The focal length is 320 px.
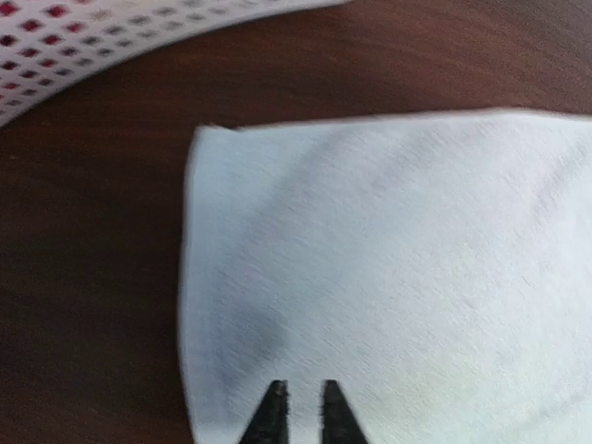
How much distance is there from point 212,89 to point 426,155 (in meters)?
0.10

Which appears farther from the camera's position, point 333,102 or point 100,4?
point 333,102

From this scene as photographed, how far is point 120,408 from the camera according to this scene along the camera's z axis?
4.36 inches

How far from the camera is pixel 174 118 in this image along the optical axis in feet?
0.42

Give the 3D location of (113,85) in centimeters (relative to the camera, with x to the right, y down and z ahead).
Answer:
(-8.8, -6.7, 12.9)

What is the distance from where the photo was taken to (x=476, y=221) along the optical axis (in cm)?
12.9

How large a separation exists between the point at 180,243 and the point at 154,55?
9.3 centimetres

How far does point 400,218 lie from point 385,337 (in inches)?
1.95

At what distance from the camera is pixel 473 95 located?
0.14 metres

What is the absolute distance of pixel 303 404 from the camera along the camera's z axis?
0.381ft

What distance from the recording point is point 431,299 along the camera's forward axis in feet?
0.40

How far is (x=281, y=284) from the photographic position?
12.2 centimetres

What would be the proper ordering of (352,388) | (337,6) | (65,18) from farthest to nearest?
(337,6) → (352,388) → (65,18)

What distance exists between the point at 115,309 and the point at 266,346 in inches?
2.59

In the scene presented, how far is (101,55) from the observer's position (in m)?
0.11

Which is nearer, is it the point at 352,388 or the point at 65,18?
the point at 65,18

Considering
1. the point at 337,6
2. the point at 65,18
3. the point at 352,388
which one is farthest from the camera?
the point at 337,6

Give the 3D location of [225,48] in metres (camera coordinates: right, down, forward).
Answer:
(-0.034, -0.082, 0.134)

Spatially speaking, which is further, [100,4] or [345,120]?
[345,120]

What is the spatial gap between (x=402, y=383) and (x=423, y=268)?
5.0 centimetres

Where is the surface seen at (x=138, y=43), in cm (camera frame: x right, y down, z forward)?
(-6.9, -7.8, 11.4)

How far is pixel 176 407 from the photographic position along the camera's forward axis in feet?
0.37

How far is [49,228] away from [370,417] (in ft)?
0.55
